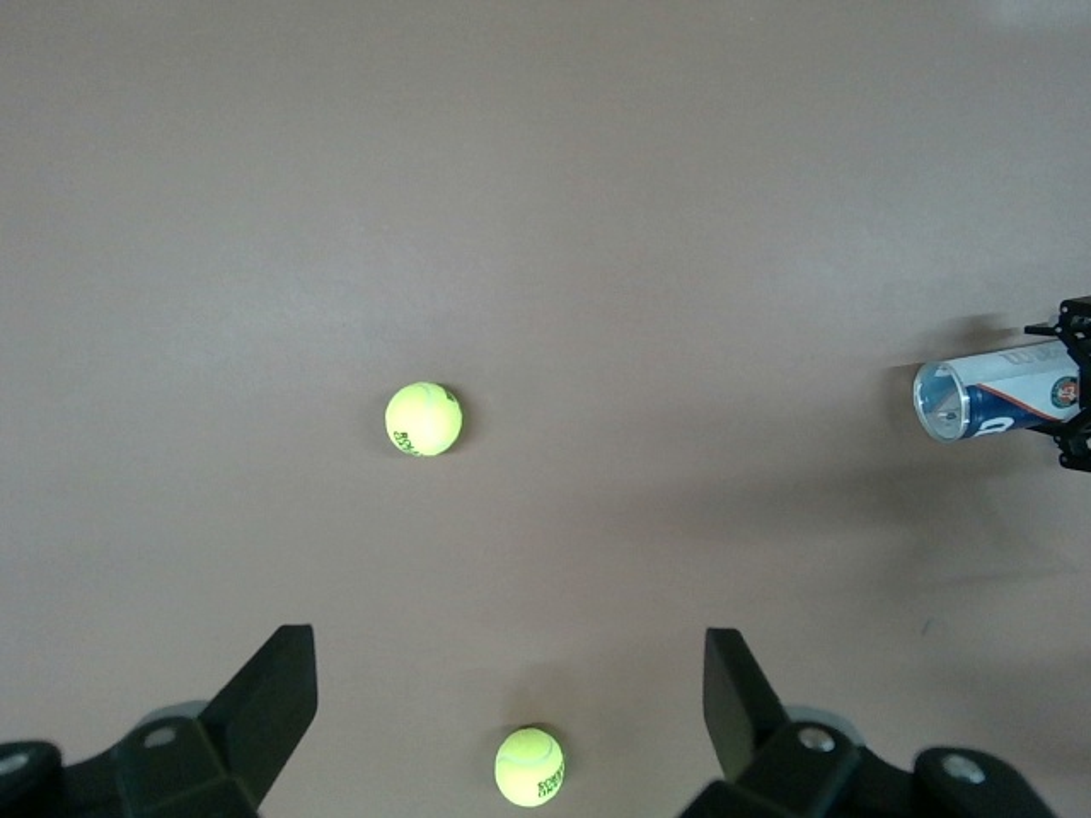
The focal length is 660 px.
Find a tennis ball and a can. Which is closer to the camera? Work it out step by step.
Tennis ball: at (529, 757), depth: about 62.7 cm
Can: at (1020, 387), depth: about 55.0 cm
Depths: 55.0 < 62.7
Closer: can
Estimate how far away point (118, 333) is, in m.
0.63
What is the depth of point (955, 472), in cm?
65.4
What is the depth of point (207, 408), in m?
0.64
